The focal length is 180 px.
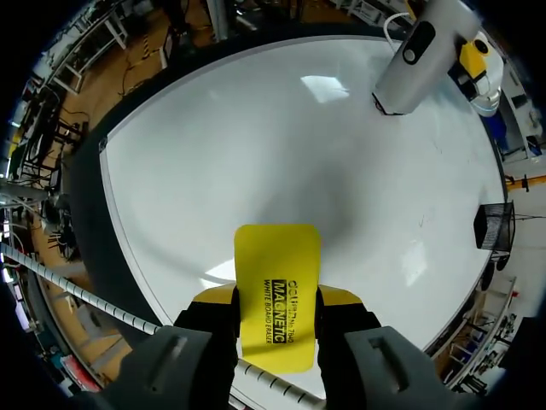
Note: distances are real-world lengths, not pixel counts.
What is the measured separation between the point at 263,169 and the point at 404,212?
171mm

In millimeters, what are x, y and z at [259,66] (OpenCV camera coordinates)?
(-22, -180, 174)

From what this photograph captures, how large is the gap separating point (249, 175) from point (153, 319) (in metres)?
0.212

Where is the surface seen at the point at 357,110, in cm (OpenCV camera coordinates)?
(9.6, -11.8, 17.8)

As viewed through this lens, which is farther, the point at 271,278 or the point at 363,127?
the point at 363,127

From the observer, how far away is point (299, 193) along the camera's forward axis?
16.9 centimetres

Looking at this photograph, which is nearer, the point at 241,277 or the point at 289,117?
the point at 241,277

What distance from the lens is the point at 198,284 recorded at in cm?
16.0

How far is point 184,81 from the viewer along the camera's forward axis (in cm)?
16.8

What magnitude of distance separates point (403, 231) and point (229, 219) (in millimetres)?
197

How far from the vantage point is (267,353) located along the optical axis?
0.088m

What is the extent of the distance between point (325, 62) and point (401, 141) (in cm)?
14.7

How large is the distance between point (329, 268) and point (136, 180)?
0.234 m

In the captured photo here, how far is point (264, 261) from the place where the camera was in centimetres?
9.6

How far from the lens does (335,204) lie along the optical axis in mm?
171

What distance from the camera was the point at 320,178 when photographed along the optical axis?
17.1 centimetres

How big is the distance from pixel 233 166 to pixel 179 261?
112 millimetres

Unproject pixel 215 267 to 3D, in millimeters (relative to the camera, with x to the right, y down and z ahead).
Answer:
(-61, 57, 162)

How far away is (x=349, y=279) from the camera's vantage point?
0.168m

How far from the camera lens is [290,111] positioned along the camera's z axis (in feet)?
0.567

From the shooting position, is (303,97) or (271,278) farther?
(303,97)
